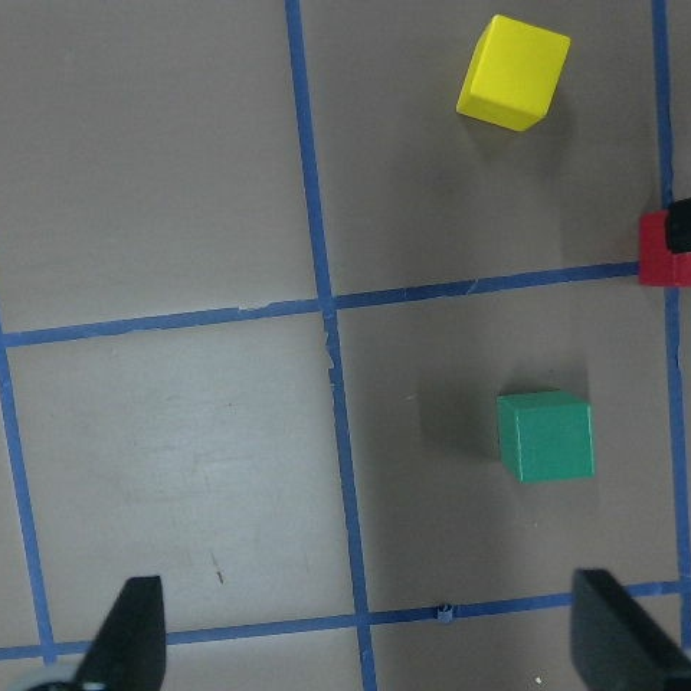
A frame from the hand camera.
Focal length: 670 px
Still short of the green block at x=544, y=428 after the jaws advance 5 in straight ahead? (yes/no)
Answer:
Yes
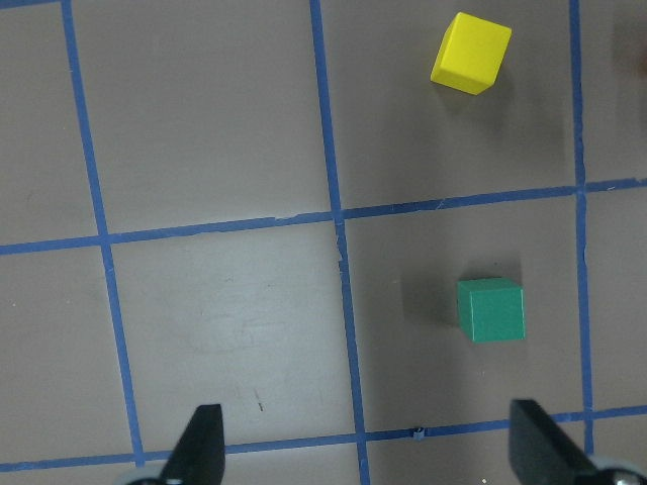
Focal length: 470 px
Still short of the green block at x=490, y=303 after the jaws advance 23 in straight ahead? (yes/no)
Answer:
No
